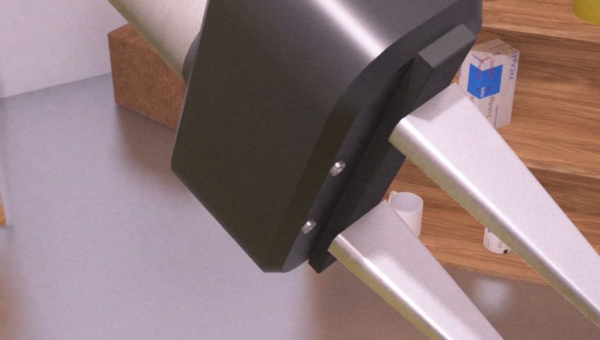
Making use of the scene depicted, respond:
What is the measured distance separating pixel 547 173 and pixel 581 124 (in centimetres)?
14.9

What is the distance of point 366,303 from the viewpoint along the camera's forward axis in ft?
6.93

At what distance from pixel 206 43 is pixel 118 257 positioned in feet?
6.50

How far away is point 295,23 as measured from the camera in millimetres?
264

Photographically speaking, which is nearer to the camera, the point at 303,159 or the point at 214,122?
the point at 303,159

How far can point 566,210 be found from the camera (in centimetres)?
225.4

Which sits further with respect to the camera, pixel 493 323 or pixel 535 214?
pixel 493 323

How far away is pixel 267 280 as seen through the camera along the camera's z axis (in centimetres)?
216.8

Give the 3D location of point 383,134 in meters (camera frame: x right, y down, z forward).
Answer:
(0.023, -0.010, 0.289)

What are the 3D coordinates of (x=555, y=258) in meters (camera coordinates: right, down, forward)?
(0.066, 0.023, 0.269)

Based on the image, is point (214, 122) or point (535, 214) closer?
point (535, 214)

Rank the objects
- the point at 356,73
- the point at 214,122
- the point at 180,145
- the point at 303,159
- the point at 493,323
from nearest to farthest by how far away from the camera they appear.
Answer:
1. the point at 356,73
2. the point at 303,159
3. the point at 214,122
4. the point at 180,145
5. the point at 493,323

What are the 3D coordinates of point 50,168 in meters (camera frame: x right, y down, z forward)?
(-0.596, -0.003, 2.503)

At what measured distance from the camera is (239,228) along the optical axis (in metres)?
0.34

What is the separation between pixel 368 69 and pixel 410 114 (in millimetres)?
25

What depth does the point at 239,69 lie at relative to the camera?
0.938 feet

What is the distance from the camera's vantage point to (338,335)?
80.08 inches

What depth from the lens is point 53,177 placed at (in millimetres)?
2474

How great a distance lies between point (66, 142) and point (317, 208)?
2362 mm

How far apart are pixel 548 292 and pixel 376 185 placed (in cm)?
190.5

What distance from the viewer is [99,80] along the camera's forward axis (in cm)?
285.9

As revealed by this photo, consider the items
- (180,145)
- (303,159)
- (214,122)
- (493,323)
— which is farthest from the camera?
(493,323)

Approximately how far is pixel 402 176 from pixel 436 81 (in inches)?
81.46
